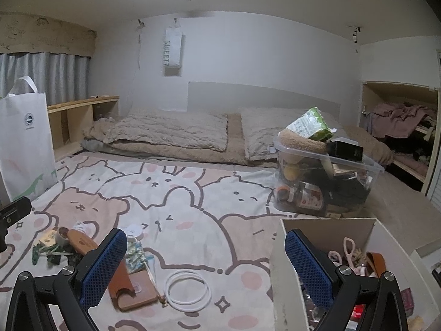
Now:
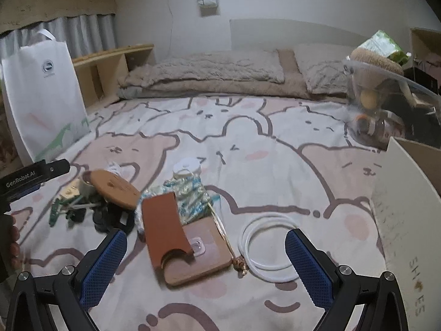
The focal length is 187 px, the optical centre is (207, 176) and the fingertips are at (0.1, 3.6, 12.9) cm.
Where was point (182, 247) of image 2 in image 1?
[128, 287]
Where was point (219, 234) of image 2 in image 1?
[150, 281]
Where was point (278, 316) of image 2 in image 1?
[186, 330]
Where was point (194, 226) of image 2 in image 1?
[135, 275]
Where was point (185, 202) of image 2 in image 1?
[131, 259]
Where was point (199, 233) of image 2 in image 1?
[138, 280]
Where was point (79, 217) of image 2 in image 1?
[56, 260]
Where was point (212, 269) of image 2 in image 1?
[146, 300]
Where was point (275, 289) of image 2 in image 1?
[184, 315]
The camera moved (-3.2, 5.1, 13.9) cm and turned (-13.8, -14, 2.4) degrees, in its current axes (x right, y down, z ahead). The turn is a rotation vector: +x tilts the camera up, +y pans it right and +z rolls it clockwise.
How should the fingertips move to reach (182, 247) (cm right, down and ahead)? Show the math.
Match in image 1: (128, 287)
Lens distortion: too large to triangulate
Estimated depth ≈ 18.0 cm
Right of the camera ≈ -2.5 cm
Down from the camera ≈ 7.2 cm
From the fingertips = (right, down, depth) - fingertips = (-2.5, 7.2, 18.0) - (0.1, 3.6, 12.9) = (-2.6, 3.6, 5.1) cm
Is that point where the fingertips would close? no
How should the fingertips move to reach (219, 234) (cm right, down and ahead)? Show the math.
Match in image 1: (150, 281)
Lens distortion: too large to triangulate
Estimated depth ≈ 19.9 cm
Right of the camera ≈ 1.3 cm
Down from the camera ≈ 6.4 cm
From the fingertips = (right, down, depth) - fingertips = (1.3, 6.4, 19.9) - (0.1, 3.6, 12.9) = (1.2, 2.8, 7.0) cm
Is that point where the fingertips would close? no
